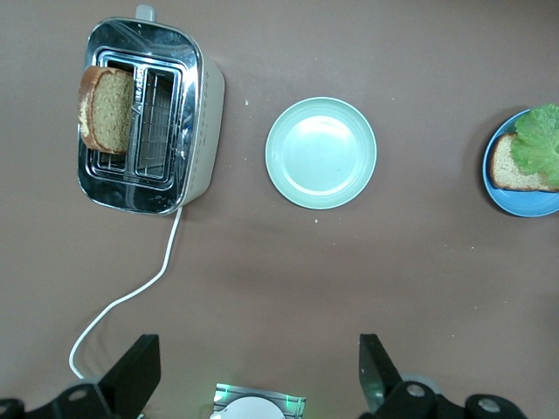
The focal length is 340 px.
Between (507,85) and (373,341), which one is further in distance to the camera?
(507,85)

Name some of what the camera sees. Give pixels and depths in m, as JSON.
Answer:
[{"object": "pale green plate", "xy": [320, 153], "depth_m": 0.616}, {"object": "blue plate", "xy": [524, 199], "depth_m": 0.628}]

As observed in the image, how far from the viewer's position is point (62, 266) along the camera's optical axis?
672 millimetres

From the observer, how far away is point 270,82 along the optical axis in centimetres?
60.0

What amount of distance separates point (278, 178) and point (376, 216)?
20.2 cm

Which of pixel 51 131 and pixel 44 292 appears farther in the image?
pixel 44 292

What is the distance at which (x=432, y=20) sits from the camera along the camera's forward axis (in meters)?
0.577

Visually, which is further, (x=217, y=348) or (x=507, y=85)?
(x=217, y=348)

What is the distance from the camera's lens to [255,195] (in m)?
0.641

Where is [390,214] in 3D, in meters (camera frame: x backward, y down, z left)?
(-0.646, 0.002, -0.207)

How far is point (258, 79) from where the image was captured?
0.599m

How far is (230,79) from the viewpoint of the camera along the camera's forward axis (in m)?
0.599

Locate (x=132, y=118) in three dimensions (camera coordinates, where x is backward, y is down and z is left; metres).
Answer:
(-0.438, -0.124, 0.195)

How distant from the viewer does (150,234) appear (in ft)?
2.155

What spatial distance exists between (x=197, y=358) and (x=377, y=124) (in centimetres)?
59.3

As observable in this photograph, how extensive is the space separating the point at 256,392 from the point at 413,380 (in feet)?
1.108

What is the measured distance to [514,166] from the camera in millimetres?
609

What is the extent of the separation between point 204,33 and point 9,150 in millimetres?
425
